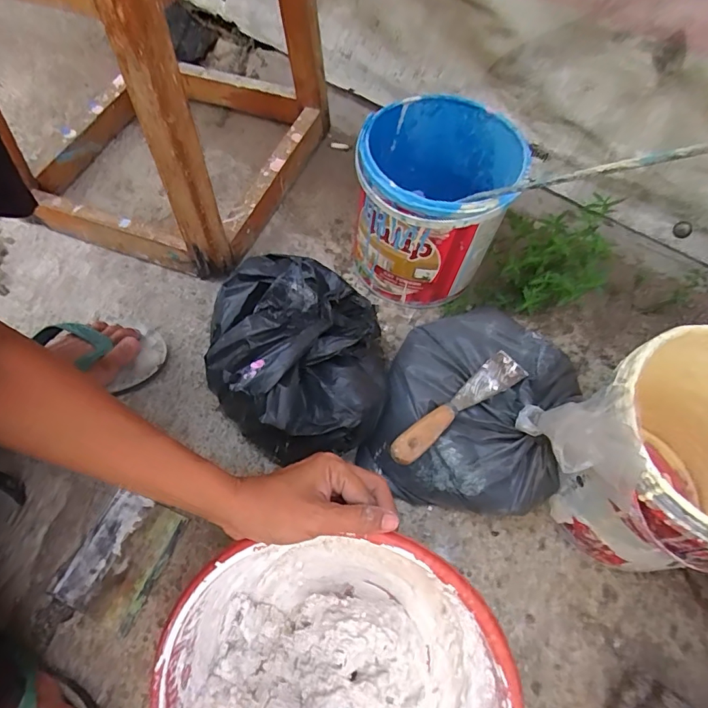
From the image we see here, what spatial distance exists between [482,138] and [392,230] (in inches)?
6.80

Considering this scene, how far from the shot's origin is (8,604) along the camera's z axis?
0.425 meters

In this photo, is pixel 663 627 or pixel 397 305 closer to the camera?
pixel 663 627

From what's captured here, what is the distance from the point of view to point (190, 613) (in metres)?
0.335

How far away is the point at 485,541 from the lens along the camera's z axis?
500mm

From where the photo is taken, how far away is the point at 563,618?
471mm

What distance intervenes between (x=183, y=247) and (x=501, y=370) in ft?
1.392

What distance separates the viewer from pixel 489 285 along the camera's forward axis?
639 millimetres

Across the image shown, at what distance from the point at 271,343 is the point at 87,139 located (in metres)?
0.530

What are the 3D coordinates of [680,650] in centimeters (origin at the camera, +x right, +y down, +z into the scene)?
(31.0, 28.5, 45.9)

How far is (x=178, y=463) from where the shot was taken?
32.3cm

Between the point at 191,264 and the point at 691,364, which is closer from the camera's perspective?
the point at 691,364

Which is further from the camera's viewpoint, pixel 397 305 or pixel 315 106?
pixel 315 106

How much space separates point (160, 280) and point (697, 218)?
28.86 inches

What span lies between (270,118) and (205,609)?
761 mm

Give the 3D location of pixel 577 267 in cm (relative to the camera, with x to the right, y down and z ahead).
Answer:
(27.1, -10.5, 58.7)

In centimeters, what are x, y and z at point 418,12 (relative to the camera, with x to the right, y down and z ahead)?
(9.3, -50.6, 70.6)

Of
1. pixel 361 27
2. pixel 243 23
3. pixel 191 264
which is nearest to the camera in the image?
pixel 191 264

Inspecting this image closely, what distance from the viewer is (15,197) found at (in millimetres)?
357

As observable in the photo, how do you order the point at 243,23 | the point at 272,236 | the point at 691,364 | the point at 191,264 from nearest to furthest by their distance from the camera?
the point at 691,364 < the point at 191,264 < the point at 272,236 < the point at 243,23

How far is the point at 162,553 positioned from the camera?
1.514 feet

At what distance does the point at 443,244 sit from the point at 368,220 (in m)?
0.098

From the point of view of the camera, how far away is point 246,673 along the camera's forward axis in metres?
0.379
